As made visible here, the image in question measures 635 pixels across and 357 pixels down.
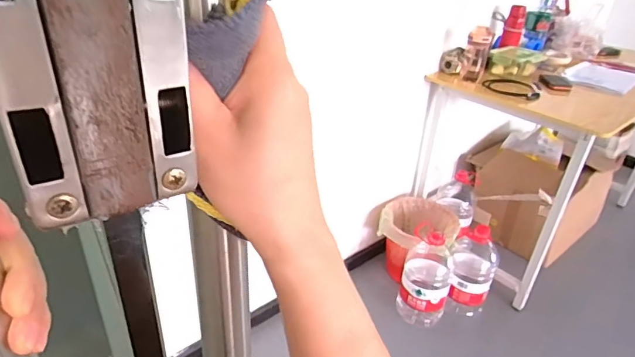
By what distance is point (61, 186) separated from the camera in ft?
0.378

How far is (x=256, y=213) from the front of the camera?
0.207 metres

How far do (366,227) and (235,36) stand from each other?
5.008 ft

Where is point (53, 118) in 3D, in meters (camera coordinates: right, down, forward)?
(-0.063, -0.014, 0.105)

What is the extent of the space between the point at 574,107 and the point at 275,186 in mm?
1757

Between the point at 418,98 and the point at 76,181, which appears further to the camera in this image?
the point at 418,98

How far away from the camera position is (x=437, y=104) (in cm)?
164.0

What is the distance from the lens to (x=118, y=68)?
0.360 ft

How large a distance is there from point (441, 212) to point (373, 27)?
29.24 inches

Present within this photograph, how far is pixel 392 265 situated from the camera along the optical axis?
1.675 metres

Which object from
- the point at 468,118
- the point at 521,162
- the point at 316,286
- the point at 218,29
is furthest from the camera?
the point at 468,118

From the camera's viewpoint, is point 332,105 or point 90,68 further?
point 332,105

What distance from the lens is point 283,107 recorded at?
0.676 ft

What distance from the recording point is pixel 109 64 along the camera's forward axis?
4.25 inches

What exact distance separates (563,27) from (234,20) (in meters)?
2.151

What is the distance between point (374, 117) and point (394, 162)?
197 millimetres

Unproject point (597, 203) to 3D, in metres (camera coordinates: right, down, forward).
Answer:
(1.339, 0.122, 2.109)

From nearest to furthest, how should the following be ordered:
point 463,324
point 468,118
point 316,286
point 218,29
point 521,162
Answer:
point 218,29
point 316,286
point 463,324
point 521,162
point 468,118

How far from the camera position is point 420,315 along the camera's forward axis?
150.3 centimetres

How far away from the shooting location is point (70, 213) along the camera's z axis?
119 mm

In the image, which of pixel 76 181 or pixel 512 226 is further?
pixel 512 226

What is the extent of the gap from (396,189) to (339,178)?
0.256 meters

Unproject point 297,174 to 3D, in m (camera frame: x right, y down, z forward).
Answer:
(-0.009, -0.002, 0.207)
